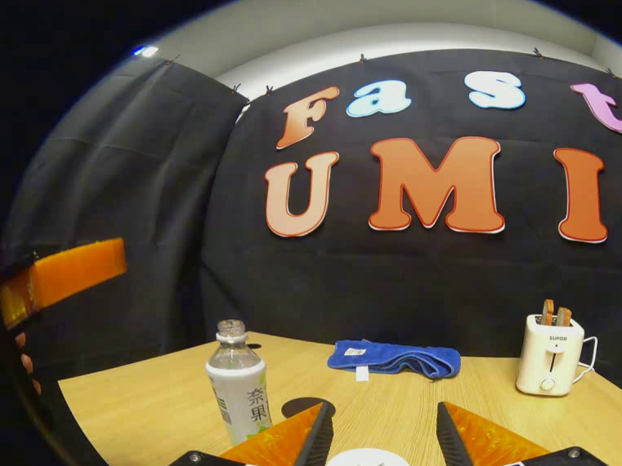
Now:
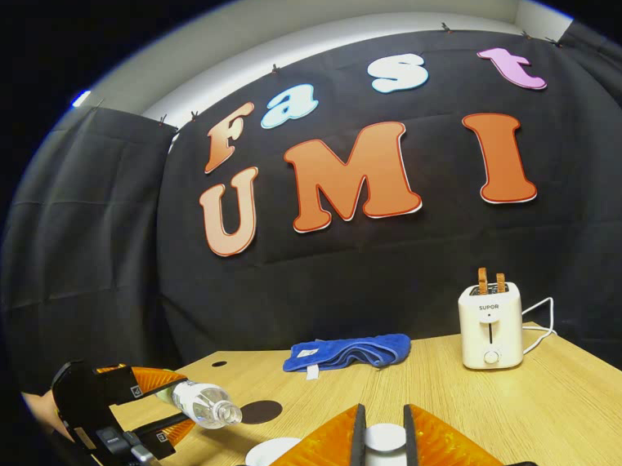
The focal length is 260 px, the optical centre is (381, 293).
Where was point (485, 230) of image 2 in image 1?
[555, 263]
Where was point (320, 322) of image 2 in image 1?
[367, 322]
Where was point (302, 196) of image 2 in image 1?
[383, 192]
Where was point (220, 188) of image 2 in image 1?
[291, 166]
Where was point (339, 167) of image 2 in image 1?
[429, 172]
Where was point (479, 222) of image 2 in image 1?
[551, 254]
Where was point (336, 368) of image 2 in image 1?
[387, 373]
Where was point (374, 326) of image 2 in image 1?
[421, 335]
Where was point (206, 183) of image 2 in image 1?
[276, 158]
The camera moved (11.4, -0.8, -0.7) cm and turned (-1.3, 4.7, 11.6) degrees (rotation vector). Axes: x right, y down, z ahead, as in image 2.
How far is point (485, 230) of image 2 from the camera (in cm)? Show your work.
In image 1: (555, 263)
Lens distortion: too large to triangulate
Estimated depth ≈ 58.5 cm
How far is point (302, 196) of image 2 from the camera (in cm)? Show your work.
In image 1: (383, 192)
Lens distortion: too large to triangulate
Estimated depth ≈ 68.9 cm
